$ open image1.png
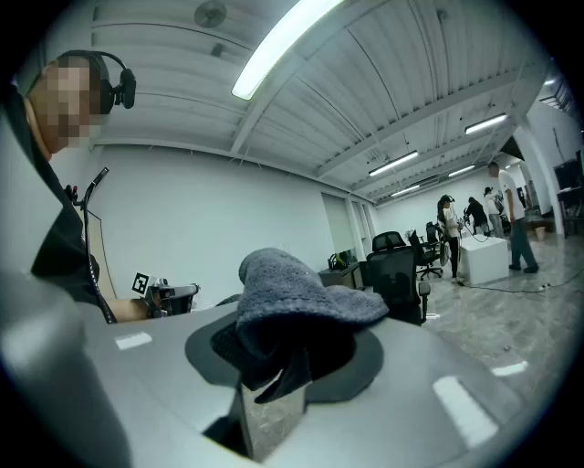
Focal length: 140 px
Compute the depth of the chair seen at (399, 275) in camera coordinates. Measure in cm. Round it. Looks like 114 cm.
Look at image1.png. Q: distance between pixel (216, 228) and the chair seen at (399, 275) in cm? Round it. 215 cm
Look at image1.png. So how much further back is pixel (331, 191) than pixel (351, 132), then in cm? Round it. Looks like 178 cm.
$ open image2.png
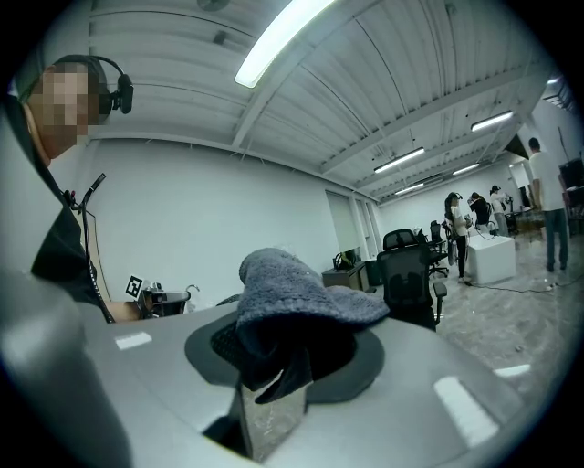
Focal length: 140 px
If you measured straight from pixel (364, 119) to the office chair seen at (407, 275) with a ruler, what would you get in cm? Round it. 228 cm or so.
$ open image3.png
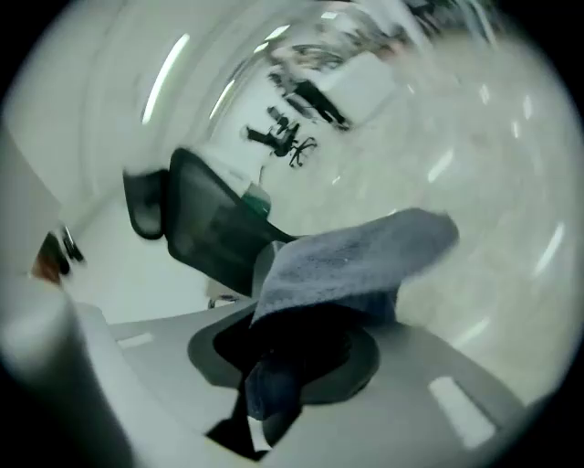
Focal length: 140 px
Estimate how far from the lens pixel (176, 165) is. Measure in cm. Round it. 35 cm, roughly.
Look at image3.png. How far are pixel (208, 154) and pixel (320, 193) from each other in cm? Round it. The distance is about 471 cm.
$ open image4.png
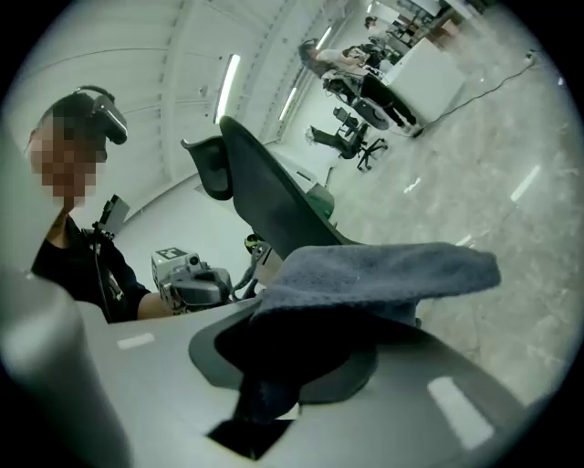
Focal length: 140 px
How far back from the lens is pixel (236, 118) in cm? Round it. About 265 cm.
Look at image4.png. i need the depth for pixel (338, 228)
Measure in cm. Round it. 197 cm.
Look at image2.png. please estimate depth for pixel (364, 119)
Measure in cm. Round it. Estimated at 166 cm.
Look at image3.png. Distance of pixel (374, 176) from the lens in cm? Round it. It's 95 cm away.
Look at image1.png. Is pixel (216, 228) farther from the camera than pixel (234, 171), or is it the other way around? Pixel (234, 171) is the farther one.
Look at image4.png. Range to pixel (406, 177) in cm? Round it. It's 102 cm away.
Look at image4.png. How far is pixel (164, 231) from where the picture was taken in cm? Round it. Somewhere near 165 cm.
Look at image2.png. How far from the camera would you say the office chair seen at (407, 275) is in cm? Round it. 106 cm.
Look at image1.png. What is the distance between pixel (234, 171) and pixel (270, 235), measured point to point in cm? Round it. Estimated: 117 cm.
